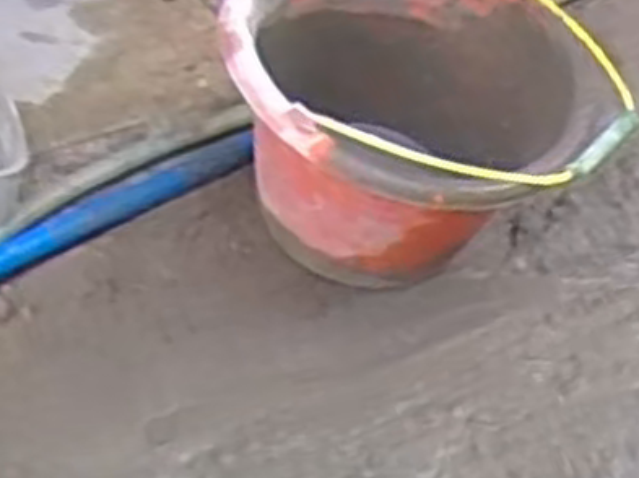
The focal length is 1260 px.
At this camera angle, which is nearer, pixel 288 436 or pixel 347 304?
pixel 288 436

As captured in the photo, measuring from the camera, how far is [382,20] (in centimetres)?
110.3

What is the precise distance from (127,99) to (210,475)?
1.423ft

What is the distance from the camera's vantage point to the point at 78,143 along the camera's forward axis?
1158 mm

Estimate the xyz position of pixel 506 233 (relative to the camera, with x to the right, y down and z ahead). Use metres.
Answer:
(0.170, -0.005, 1.134)

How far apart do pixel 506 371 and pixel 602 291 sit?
175 mm

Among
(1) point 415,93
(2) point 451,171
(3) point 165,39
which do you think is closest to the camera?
(2) point 451,171

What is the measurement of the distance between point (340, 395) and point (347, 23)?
32.5 cm

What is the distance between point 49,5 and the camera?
1316mm

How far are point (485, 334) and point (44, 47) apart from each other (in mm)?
549

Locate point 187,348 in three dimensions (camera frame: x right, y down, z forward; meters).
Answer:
(-0.106, 0.089, 1.018)

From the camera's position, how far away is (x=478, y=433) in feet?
2.985

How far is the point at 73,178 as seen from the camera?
111.9 centimetres

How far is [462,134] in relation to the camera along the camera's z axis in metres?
1.098

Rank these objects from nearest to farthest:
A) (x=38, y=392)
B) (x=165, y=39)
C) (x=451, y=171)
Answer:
(x=451, y=171), (x=38, y=392), (x=165, y=39)

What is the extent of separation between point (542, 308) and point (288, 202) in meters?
0.238

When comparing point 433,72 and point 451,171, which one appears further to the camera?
point 433,72

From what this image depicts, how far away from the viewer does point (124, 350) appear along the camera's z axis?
3.326 feet

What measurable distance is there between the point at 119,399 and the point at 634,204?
0.520 metres

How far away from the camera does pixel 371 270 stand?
1.059 m

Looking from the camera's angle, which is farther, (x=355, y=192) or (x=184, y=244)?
(x=184, y=244)

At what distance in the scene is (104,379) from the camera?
39.10 inches

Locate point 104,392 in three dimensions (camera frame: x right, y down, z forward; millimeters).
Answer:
(-167, 120, 983)
